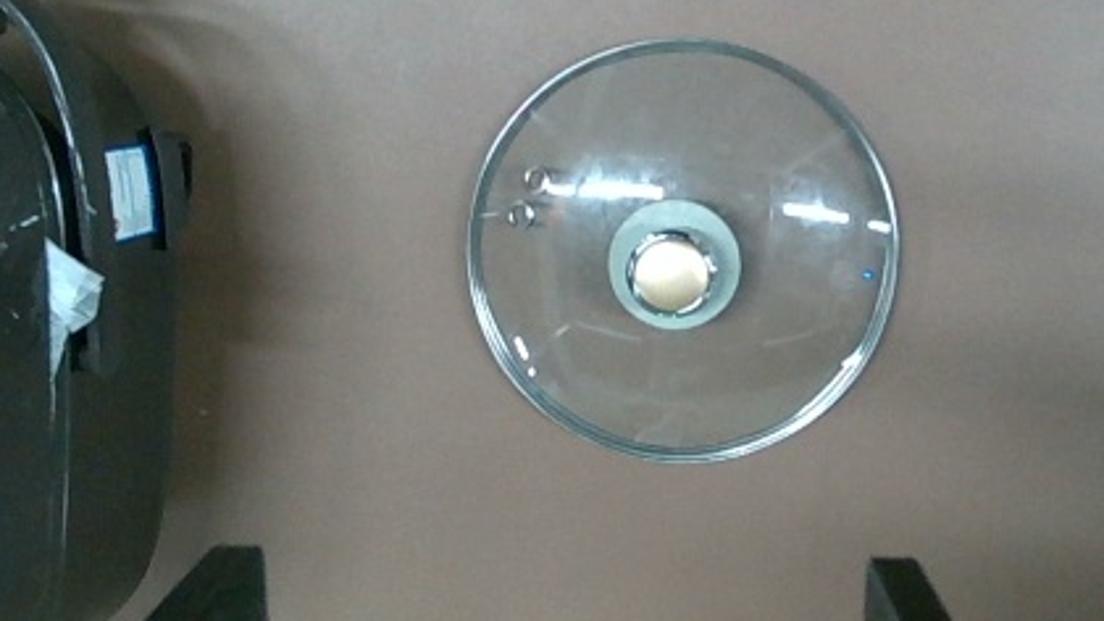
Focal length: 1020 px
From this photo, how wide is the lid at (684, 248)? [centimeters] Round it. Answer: Maybe 24 cm.
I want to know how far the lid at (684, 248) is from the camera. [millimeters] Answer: Roughly 515 mm.
